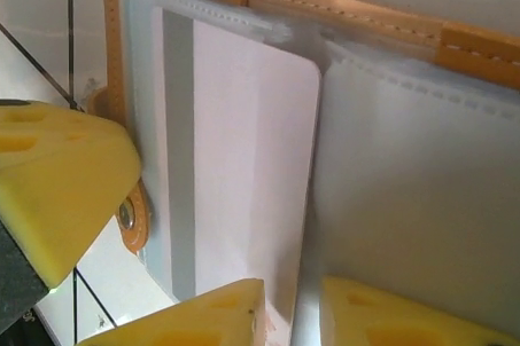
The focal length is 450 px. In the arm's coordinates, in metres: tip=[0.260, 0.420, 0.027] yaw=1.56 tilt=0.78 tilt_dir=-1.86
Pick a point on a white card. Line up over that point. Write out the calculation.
White card: at (249, 162)
Where the gripper would land: (300, 295)
Gap right in the picture ≈ -0.013 m
Gap up in the picture ≈ 0.027 m
Picture right, in the arm's axes = (cos(yaw), sin(yaw)) = (cos(1.56), sin(1.56)) = (0.011, 1.000)
Picture up, in the arm's axes = (-sin(yaw), cos(yaw)) = (-1.000, 0.011)
Move = gap right · picture right + gap up · picture up = -0.013 · (0.011, 1.000) + 0.027 · (-1.000, 0.011) = (-0.027, -0.013) m
Goal = tip + move = (0.260, 0.420) + (-0.027, -0.013) = (0.233, 0.407) m
Distance to move = √((-0.027)² + (-0.013)²) = 0.030 m
Lined up to begin with (within 0.02 m)? 0.030 ≥ 0.02, so no
